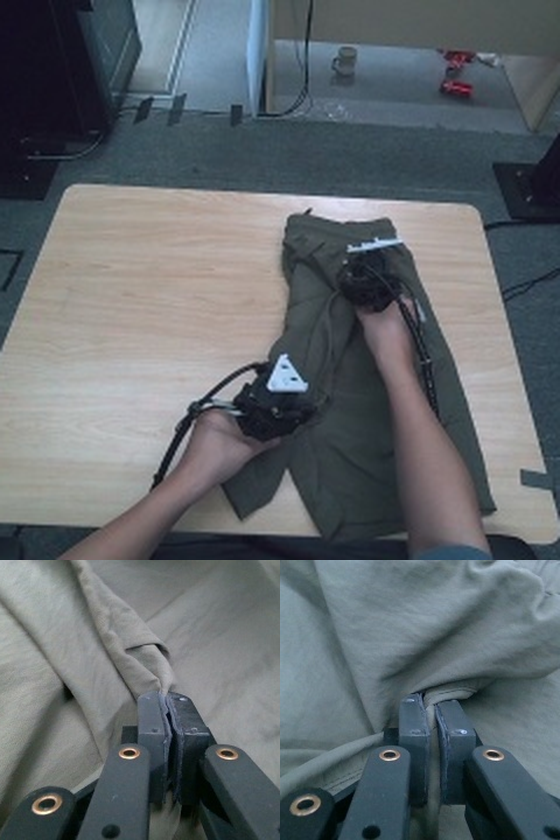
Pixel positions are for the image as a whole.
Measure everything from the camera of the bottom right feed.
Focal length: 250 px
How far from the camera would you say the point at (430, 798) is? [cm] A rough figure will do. 8
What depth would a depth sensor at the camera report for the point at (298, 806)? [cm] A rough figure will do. 6
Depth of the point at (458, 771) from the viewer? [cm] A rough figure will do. 8
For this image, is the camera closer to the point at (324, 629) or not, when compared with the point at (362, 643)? nope
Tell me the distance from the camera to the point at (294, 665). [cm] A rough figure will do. 12
